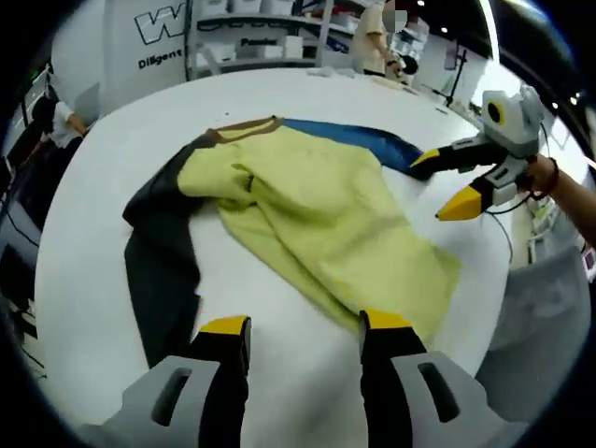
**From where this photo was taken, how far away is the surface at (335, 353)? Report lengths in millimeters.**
126 millimeters

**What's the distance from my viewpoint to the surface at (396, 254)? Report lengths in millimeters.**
181 millimeters

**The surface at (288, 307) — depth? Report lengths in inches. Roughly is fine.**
6 inches

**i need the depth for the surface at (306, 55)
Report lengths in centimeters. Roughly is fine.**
198 centimeters

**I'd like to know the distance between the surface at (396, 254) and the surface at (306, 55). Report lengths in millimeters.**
2930 millimeters

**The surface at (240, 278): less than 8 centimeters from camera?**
No

